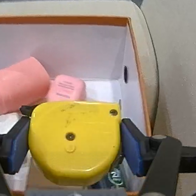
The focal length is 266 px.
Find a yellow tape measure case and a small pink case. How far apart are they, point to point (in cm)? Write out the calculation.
Yellow tape measure case: pixel (75, 137), depth ≈ 11.7 cm
Small pink case: pixel (66, 87), depth ≈ 34.4 cm
Offset in the image plane ≈ 1.3 cm
Depth offset = 34.4 - 11.7 = 22.7 cm
Straight-line distance = sqrt(offset in the image plane^2 + depth offset^2) = sqrt(1.3^2 + 22.7^2) = 22.7 cm
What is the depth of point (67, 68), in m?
0.401
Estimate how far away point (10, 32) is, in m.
0.359
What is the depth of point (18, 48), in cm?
37.7
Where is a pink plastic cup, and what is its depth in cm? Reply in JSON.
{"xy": [18, 86], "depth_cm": 33.0}
